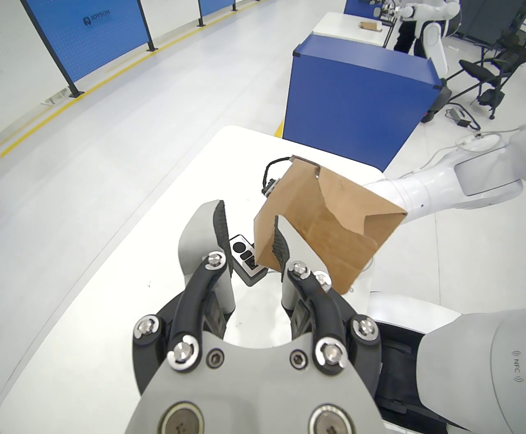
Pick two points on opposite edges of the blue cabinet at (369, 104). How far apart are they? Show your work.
True size ≈ 61.3 cm
Endpoints: (289, 80), (420, 120)
Size in pixels = √((420 - 289)² + (120 - 80)²) = 137 px
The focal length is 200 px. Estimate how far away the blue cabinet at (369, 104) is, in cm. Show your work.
Depth = focal length × true size / size in pixels = 200 × 61.3 / 137 = 89.5 cm
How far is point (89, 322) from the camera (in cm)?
39.4
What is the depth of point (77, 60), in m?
2.04
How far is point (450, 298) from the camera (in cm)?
105.4
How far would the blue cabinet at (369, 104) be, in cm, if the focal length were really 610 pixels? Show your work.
Depth = focal length × true size / size in pixels = 610 × 61.3 / 137 = 272.9 cm
